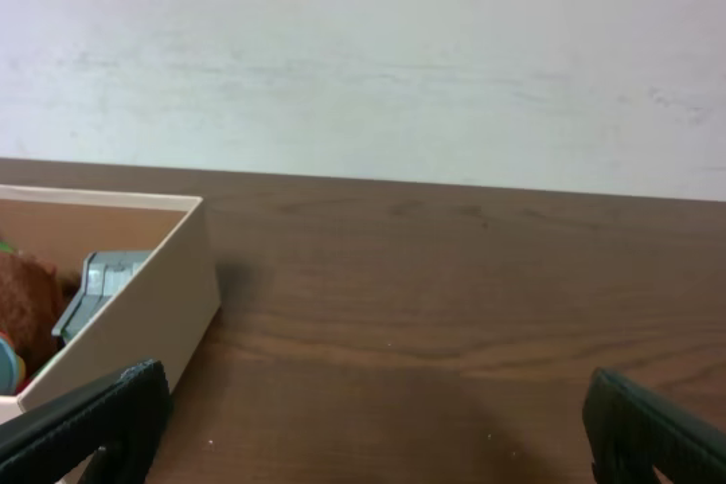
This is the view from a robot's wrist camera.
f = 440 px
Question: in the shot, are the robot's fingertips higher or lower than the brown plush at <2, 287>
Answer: lower

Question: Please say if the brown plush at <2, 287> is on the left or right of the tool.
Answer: left

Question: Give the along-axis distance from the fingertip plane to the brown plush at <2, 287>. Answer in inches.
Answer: 6.3 in

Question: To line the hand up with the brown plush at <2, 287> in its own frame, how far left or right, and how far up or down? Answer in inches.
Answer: left 9.1 in; down 2.7 in

